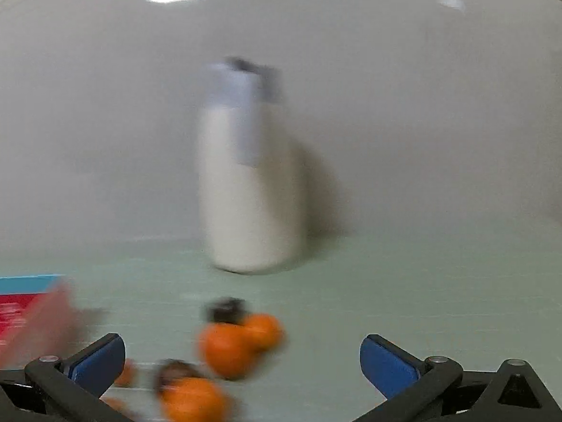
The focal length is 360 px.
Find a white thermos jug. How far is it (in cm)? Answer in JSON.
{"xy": [251, 187], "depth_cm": 40.6}
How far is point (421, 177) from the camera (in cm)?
54.4
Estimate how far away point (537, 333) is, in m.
0.24
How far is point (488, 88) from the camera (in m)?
0.49
